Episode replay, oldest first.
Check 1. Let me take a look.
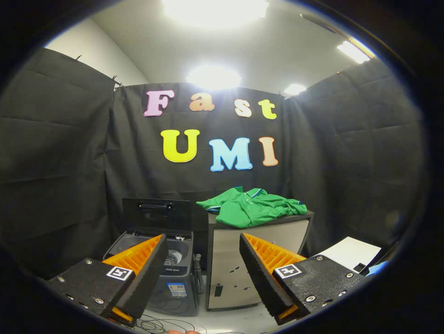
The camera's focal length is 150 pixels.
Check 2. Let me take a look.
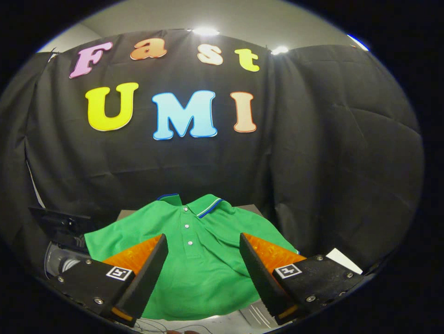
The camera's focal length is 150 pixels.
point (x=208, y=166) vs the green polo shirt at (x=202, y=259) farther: point (x=208, y=166)
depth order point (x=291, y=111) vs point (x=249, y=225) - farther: point (x=291, y=111)
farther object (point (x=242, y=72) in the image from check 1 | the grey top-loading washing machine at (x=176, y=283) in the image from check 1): point (x=242, y=72) in the image from check 1
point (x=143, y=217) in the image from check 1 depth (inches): 26.4
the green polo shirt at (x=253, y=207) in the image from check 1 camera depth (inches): 20.9
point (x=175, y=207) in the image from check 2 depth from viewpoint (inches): 12.5
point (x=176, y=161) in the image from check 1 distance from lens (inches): 47.7
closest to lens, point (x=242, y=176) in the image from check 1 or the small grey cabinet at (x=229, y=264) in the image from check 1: small grey cabinet at (x=229, y=264) in the image from check 1
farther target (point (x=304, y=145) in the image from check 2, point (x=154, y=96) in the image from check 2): point (x=304, y=145) in the image from check 2
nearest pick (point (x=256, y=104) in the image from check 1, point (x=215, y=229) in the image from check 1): point (x=215, y=229) in the image from check 1
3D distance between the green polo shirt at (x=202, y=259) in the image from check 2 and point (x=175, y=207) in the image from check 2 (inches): 6.0
